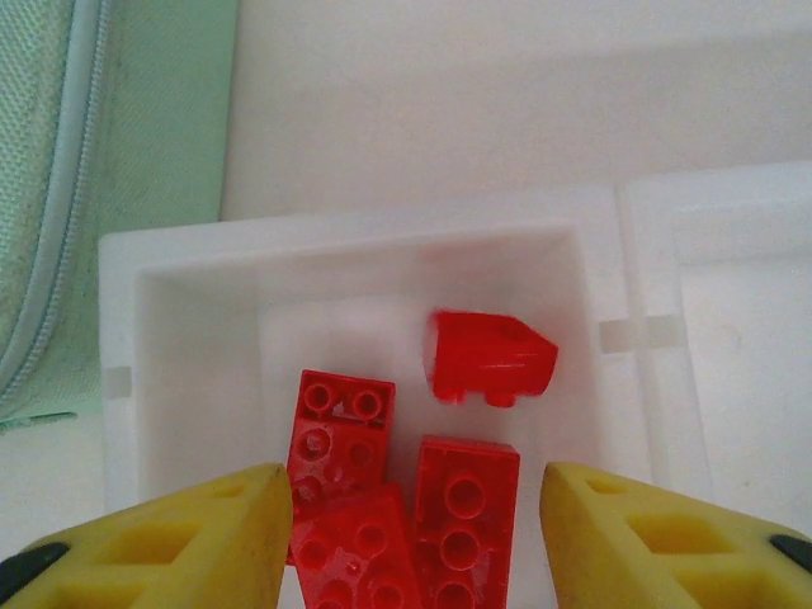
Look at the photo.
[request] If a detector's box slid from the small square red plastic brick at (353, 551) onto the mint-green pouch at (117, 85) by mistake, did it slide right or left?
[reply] left
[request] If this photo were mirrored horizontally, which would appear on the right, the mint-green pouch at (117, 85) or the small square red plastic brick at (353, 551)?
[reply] the mint-green pouch
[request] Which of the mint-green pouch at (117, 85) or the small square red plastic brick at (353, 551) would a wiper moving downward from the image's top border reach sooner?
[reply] the mint-green pouch
